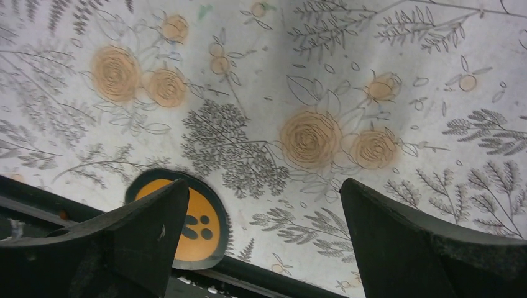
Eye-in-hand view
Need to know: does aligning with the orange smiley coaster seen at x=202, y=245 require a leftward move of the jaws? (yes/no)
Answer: Yes.
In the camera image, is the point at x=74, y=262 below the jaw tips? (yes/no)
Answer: Yes.
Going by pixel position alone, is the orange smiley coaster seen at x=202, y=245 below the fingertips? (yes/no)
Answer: Yes.
